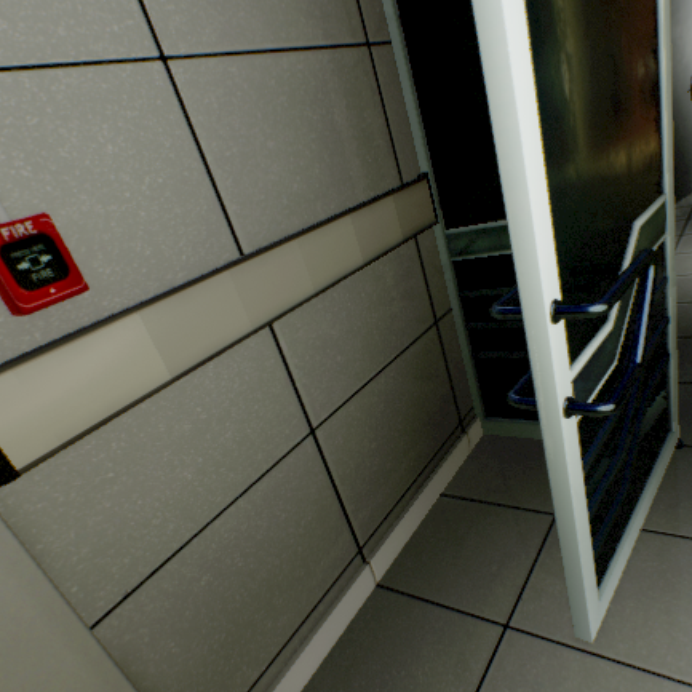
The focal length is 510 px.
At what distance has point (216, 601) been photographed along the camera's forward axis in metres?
1.25

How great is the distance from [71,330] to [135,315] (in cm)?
12

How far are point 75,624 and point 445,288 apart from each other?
169 cm

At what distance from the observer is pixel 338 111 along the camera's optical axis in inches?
65.4

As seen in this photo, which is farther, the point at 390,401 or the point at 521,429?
the point at 521,429

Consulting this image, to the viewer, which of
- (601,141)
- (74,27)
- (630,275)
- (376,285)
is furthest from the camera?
(376,285)

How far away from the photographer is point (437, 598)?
158cm

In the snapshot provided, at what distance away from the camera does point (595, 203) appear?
117 cm

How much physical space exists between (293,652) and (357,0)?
2019 millimetres

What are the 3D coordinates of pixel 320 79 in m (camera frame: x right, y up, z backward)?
(-0.07, 0.77, -1.61)

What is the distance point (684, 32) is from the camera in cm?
467

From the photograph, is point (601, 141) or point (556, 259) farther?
point (601, 141)

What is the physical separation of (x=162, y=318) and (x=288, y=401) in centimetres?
46

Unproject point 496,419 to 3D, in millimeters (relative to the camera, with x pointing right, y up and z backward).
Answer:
(706, -350, -2312)

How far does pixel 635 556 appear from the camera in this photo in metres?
1.48

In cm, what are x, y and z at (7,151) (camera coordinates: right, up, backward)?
(-58, 33, -99)

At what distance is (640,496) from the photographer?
159cm

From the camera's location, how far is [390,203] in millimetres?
1773

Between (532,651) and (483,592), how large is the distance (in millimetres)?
256

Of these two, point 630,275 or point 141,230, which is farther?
point 141,230

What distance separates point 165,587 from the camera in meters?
1.16

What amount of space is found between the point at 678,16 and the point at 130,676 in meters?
6.01

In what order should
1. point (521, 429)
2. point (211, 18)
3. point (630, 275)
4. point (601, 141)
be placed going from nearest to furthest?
point (630, 275) < point (601, 141) < point (211, 18) < point (521, 429)
